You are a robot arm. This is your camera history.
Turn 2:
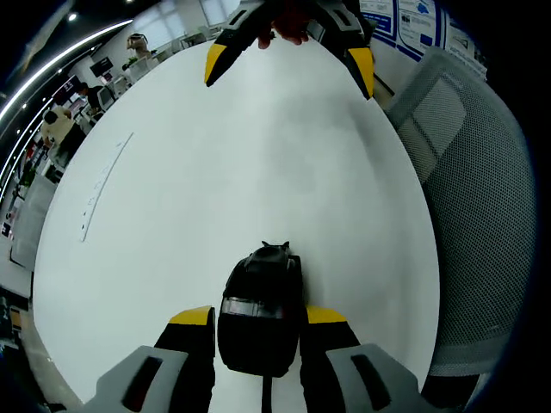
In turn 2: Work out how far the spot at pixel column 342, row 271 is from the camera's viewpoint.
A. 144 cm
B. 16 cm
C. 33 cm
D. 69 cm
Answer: B. 16 cm
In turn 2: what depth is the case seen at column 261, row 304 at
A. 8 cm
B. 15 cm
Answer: A. 8 cm
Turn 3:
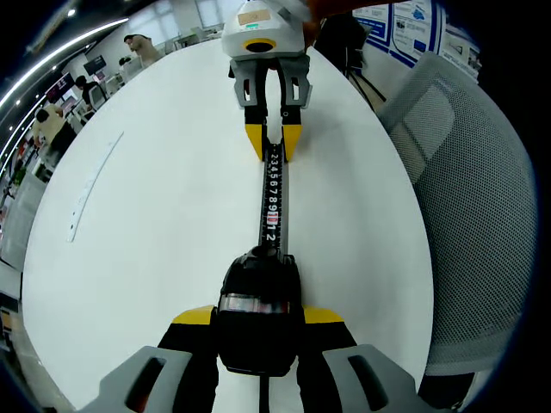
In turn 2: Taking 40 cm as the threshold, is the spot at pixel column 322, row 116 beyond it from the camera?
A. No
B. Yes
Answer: A. No
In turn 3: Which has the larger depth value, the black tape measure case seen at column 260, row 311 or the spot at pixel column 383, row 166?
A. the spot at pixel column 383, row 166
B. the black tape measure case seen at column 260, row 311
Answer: A. the spot at pixel column 383, row 166
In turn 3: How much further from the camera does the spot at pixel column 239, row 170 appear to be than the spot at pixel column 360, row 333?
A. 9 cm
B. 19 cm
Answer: A. 9 cm
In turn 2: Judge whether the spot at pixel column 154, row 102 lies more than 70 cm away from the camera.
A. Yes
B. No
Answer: B. No
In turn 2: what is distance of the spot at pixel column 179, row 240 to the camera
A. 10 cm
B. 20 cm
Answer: B. 20 cm
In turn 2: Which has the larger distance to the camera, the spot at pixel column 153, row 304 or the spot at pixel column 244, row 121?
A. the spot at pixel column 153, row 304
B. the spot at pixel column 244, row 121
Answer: B. the spot at pixel column 244, row 121
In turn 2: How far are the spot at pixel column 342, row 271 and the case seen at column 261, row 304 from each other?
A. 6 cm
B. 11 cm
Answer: B. 11 cm
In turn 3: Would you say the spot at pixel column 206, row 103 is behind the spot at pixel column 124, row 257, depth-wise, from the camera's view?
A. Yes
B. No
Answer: A. Yes
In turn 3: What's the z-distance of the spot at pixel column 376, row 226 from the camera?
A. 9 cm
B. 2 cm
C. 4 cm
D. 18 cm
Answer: D. 18 cm
